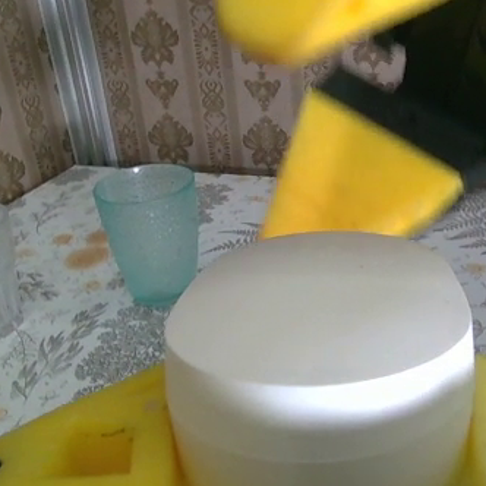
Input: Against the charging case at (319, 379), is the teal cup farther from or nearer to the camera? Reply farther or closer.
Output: farther
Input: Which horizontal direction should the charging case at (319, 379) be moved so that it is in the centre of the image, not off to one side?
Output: left
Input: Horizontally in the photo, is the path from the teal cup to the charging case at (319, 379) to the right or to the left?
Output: right
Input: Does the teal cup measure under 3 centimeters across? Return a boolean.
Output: false
